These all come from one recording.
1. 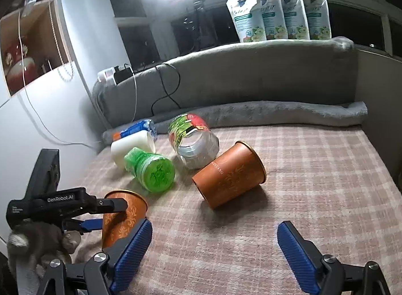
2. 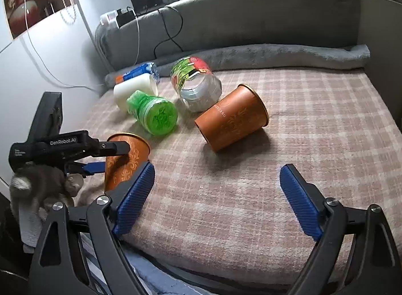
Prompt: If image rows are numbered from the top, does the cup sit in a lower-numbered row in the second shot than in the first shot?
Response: Yes.

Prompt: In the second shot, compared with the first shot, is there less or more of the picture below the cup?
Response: More.

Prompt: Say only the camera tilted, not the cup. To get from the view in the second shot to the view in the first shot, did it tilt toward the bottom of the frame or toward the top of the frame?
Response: Toward the top of the frame.

